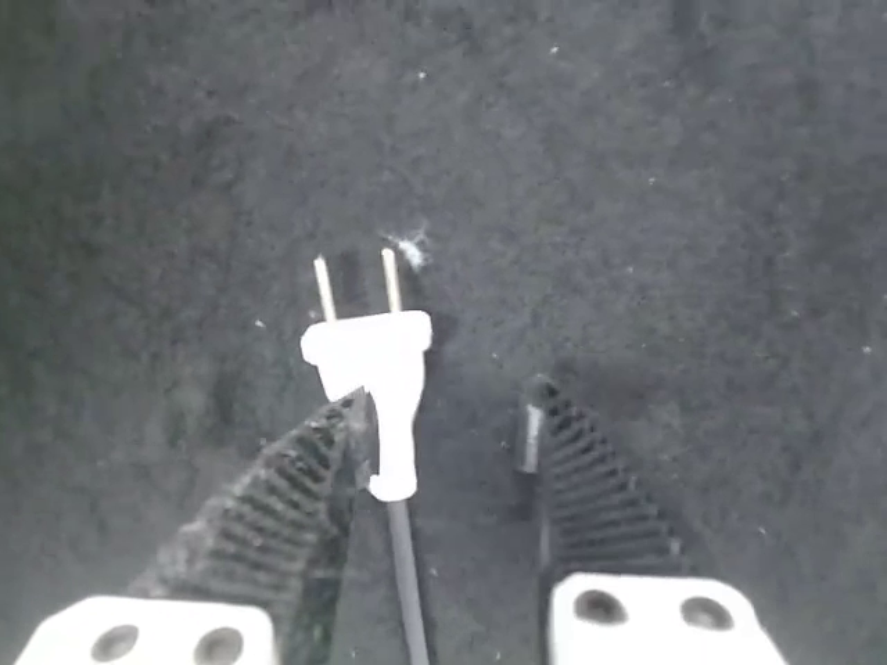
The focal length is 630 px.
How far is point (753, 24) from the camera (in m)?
0.119
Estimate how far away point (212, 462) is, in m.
0.132
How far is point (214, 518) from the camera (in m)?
0.089
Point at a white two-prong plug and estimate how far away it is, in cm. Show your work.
Pixel: (374, 352)
Edge pixels: (318, 368), (423, 378)
Apparent size = sqrt((423 - 318)^2 + (378 - 368)^2) = 105 px
Actual size ≈ 2.1 cm
Depth = focal length * actual size / apparent size = 630 * 2.1 / 105 = 12.6 cm
